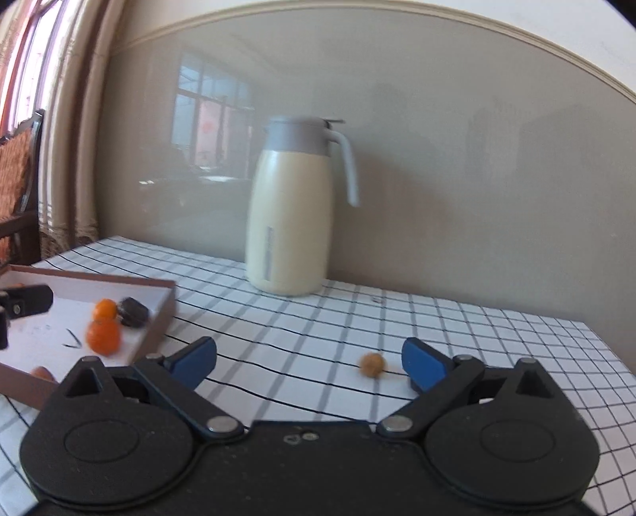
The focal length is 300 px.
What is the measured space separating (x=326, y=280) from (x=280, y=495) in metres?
0.511

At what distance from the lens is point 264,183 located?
1.392ft

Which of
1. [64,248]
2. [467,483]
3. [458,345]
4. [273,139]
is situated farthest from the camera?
[64,248]

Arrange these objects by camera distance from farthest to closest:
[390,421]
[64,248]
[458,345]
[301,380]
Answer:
[64,248] > [458,345] > [301,380] > [390,421]

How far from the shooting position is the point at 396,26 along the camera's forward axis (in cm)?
40.4

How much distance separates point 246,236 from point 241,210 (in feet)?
0.179

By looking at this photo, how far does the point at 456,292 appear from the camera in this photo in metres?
0.523

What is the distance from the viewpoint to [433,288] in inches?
20.95

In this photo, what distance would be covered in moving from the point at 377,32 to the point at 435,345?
21.99 inches

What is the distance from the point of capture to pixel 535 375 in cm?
7.1

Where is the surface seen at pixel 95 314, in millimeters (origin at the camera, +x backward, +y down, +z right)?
(-282, 53, -259)

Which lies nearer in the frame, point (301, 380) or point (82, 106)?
point (301, 380)

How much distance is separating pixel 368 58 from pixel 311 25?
0.141m

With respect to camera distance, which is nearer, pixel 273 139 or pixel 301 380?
pixel 301 380

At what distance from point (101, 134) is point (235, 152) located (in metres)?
0.470

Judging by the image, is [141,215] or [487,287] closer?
[487,287]

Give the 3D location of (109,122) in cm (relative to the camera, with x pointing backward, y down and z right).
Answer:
(-60.7, -41.5, -56.9)

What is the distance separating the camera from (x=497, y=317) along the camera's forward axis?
45.6 cm

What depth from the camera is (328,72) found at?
466 millimetres

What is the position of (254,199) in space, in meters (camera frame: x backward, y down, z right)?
(-0.444, -0.109, -0.090)

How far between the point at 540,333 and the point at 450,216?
274mm

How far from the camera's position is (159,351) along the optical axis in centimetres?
28.8

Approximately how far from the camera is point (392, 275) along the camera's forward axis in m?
0.545
